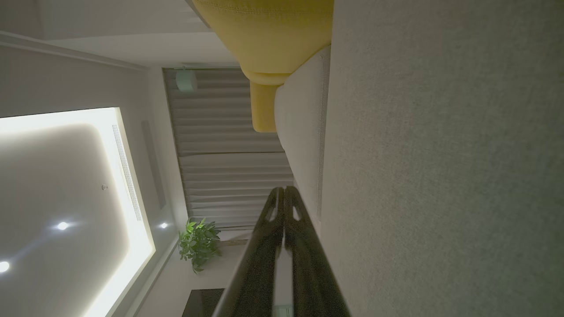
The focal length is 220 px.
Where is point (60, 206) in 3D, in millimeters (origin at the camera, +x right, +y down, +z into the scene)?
(-2224, 307, 2088)

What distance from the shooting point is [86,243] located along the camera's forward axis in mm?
2374

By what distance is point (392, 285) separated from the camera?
199 millimetres

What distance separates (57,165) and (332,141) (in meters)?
2.892

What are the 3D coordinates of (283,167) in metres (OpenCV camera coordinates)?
(0.029, -0.162, 4.119)

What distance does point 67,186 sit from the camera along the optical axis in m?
2.177

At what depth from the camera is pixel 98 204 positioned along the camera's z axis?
2581mm

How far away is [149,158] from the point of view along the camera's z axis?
140.25 inches

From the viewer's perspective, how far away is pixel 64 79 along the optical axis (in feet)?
6.750

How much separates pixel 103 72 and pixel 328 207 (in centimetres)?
342.6

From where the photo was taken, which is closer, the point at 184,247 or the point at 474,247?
the point at 474,247

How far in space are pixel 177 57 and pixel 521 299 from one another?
3.249m

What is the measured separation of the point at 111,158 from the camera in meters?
2.817

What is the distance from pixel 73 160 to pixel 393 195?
3149 millimetres

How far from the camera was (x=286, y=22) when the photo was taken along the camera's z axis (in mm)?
512

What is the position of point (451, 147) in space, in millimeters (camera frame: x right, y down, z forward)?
(107, -18, 135)

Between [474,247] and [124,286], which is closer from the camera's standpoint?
[474,247]

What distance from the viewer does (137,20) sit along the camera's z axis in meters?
1.581

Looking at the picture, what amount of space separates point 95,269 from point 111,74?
241.1 centimetres

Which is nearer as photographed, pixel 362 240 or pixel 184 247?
pixel 362 240

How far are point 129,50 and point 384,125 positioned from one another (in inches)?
112.44

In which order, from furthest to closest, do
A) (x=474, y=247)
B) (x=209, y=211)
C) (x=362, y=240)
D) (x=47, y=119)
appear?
(x=209, y=211) > (x=47, y=119) > (x=362, y=240) > (x=474, y=247)

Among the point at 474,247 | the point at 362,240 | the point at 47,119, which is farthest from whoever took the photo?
the point at 47,119
